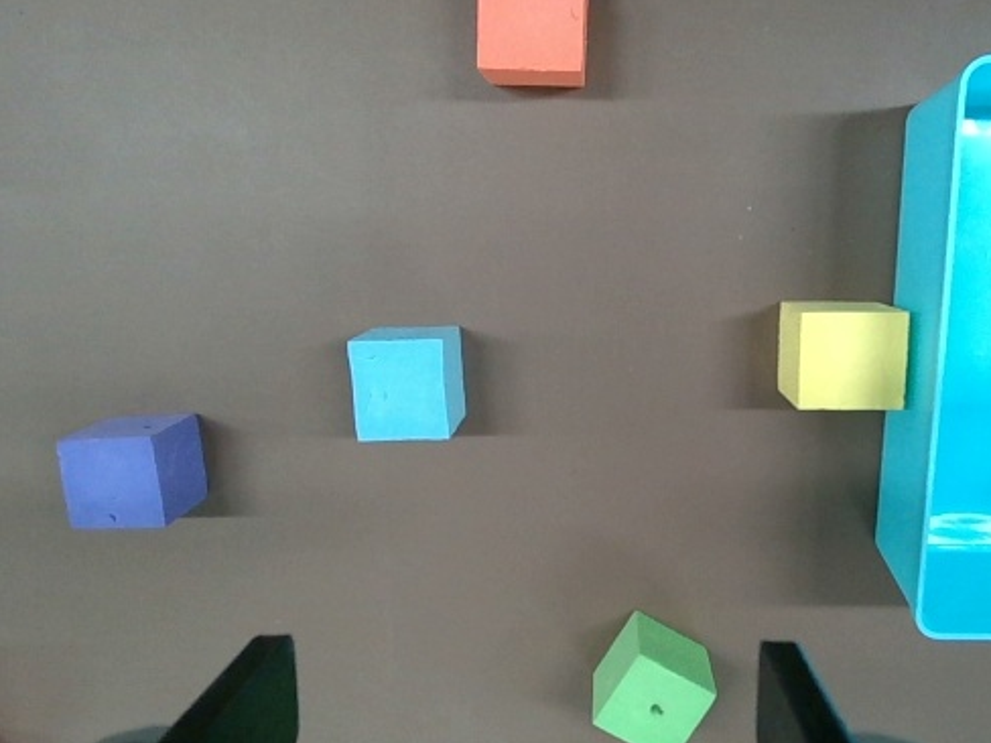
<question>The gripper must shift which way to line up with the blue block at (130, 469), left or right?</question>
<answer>Left</answer>
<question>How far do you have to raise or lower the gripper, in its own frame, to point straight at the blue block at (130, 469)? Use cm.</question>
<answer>3.9 centimeters down</answer>
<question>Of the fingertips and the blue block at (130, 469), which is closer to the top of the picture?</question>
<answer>The blue block at (130, 469)</answer>
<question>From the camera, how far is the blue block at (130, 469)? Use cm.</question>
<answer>Approximately 49.1 centimeters</answer>
